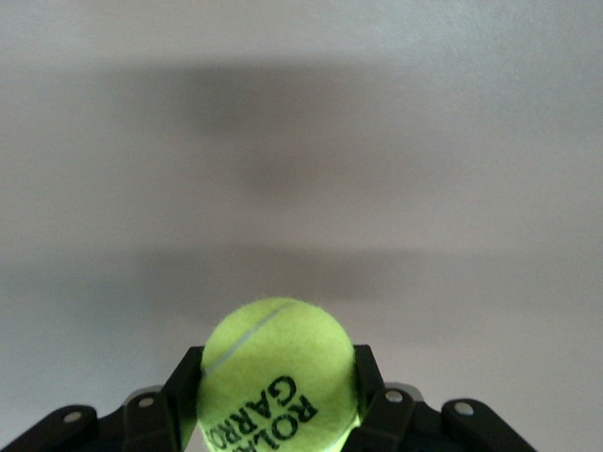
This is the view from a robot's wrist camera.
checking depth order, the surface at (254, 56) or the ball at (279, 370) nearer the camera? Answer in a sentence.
The ball at (279, 370) sits closer.
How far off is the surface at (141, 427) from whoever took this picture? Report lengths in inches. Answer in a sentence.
The surface at (141, 427) sits about 3.9 inches away.
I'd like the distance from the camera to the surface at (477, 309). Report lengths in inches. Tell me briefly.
About 8.9 inches from the camera.
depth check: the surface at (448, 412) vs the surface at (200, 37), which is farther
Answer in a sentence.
The surface at (200, 37) is farther.
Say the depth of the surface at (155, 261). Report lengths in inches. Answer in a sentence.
Its depth is about 9.0 inches.
